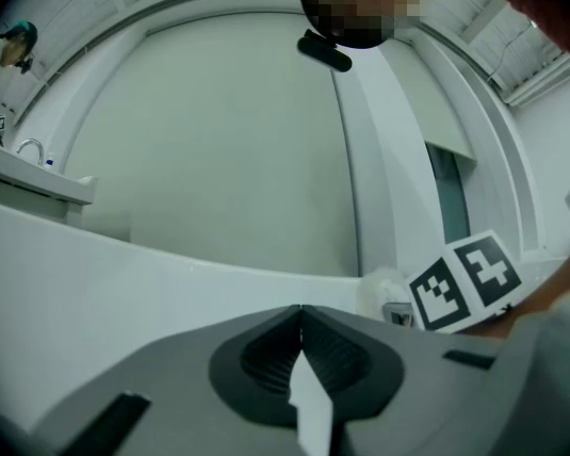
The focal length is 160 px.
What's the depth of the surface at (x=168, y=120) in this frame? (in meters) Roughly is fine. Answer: 0.51 m.
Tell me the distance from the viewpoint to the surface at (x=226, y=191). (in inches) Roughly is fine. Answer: 20 in.
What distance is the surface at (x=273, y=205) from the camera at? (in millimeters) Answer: 502 mm.
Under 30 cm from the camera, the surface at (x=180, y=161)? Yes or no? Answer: No.
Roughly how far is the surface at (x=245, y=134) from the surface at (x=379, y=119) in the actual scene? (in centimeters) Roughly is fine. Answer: 47 cm.
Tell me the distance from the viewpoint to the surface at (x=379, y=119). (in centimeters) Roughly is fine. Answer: 43 cm.
